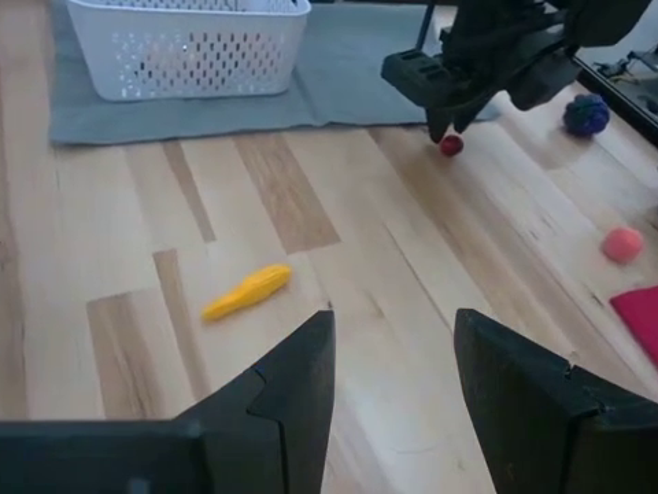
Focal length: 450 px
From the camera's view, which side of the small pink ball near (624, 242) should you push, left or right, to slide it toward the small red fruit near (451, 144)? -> Right.
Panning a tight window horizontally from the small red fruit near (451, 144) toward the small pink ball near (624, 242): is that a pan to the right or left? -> Right.
